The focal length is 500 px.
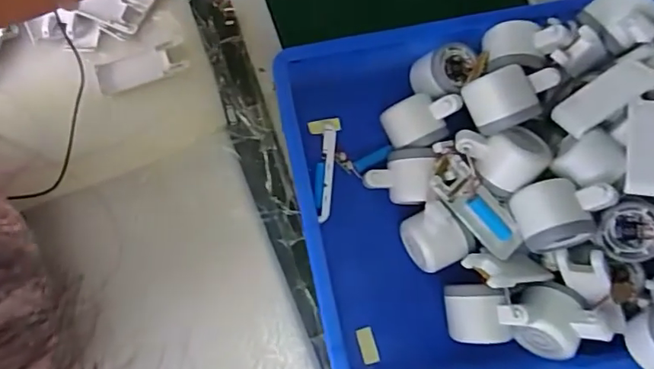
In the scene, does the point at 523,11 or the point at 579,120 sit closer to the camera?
the point at 579,120

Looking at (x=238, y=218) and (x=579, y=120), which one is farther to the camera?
(x=238, y=218)

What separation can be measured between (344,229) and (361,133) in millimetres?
108

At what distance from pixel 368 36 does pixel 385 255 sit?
0.751 ft

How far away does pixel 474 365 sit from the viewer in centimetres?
53.5

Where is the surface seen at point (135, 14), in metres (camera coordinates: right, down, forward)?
(-0.221, -0.195, 0.544)

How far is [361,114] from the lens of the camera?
56.8cm

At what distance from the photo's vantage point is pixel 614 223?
50.2cm

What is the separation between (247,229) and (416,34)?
0.897ft

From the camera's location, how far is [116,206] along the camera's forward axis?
0.54 meters

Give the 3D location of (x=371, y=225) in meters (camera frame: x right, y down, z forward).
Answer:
(0.046, 0.042, 0.554)

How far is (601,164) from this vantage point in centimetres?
49.1

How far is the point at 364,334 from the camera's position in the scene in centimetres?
54.4

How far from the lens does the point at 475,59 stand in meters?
0.55

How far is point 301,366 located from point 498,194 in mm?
262

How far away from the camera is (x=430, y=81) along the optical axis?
54.1cm

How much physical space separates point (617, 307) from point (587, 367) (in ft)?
0.21

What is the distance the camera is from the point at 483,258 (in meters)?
0.51

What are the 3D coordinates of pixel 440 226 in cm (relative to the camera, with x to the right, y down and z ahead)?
(10.7, 3.9, 51.1)

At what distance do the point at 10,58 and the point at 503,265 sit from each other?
1.861ft

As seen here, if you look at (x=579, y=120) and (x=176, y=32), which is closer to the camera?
(x=579, y=120)
